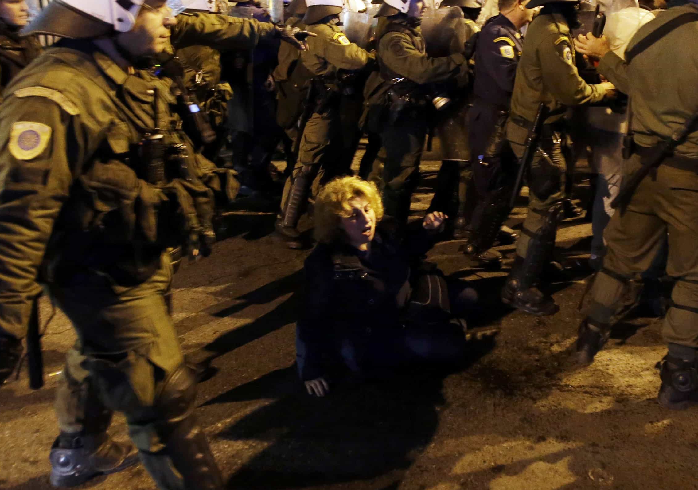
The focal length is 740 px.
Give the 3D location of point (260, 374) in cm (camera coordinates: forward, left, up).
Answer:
(410, 47, -70)

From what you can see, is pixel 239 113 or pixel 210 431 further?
pixel 239 113

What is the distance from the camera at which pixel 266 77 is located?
679 centimetres

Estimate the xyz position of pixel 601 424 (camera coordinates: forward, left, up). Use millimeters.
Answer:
(3480, -1196, -847)

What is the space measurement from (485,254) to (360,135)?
1.54 m

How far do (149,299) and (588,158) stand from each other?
357cm

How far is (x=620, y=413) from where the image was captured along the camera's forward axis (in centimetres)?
355

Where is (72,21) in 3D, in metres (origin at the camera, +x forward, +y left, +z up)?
(2.39, 0.87, 0.70)

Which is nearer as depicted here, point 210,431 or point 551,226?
point 210,431

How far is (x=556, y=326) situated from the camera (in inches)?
179

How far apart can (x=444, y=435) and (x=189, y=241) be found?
1531 mm

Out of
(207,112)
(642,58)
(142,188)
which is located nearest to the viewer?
(142,188)

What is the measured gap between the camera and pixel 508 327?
4549 millimetres

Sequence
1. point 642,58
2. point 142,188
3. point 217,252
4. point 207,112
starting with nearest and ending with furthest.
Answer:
point 142,188
point 642,58
point 207,112
point 217,252

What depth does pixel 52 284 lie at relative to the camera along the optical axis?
2.55m

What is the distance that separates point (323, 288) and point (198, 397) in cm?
88

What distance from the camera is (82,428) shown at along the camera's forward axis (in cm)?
316

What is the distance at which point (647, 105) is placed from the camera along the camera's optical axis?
344 centimetres

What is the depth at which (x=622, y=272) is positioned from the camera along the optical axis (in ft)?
12.2

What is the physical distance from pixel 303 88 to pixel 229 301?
222cm

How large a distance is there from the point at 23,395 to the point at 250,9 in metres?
4.74

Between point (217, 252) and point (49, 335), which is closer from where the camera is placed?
point (49, 335)

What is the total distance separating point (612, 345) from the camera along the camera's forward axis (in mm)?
4286
